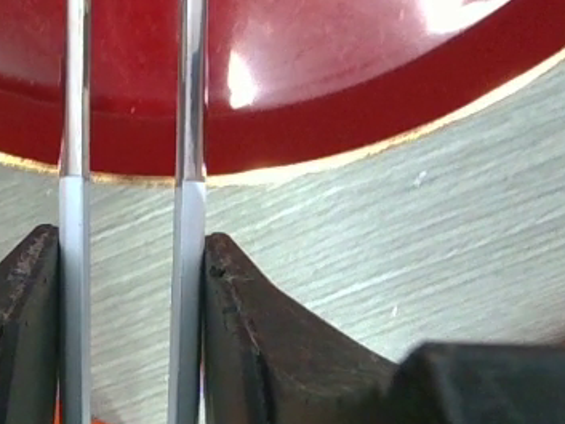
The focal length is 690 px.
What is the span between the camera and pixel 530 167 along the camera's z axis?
22.6 centimetres

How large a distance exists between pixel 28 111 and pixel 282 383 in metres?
0.14

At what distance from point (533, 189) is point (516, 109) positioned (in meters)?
0.03

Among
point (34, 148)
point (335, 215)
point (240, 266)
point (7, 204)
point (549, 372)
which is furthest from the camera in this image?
point (335, 215)

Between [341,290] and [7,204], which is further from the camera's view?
[341,290]

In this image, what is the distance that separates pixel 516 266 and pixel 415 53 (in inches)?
3.31

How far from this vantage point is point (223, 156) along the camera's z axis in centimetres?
18.6

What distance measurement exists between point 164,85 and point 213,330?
9.3 centimetres

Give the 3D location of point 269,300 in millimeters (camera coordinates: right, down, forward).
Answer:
(-2, 13, 104)

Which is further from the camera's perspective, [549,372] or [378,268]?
[378,268]

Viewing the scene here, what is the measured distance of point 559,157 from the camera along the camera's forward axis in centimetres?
22.6

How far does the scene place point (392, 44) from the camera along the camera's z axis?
0.20 meters

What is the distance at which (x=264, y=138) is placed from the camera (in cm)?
19.0

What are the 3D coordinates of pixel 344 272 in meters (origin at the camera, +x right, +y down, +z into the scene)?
(0.019, 0.019, 0.234)

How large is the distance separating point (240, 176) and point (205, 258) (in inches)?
2.26

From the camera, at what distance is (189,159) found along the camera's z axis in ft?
0.46

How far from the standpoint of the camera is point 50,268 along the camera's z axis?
123 mm

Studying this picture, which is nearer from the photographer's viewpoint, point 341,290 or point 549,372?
point 549,372

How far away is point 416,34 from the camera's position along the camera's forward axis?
0.644 ft

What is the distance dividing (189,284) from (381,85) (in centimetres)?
8.9

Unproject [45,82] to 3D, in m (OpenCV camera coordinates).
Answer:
(-0.066, -0.036, 0.184)

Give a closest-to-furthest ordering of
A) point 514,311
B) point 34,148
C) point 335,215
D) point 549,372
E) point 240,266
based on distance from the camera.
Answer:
point 549,372 → point 240,266 → point 34,148 → point 335,215 → point 514,311

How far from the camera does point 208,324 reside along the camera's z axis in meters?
0.13
